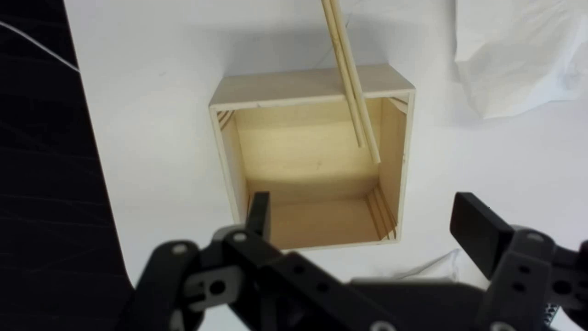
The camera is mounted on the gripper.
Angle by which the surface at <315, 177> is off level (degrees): 1
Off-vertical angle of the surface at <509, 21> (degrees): 70
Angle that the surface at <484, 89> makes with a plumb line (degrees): 12
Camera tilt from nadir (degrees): 31
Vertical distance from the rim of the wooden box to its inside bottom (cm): 6
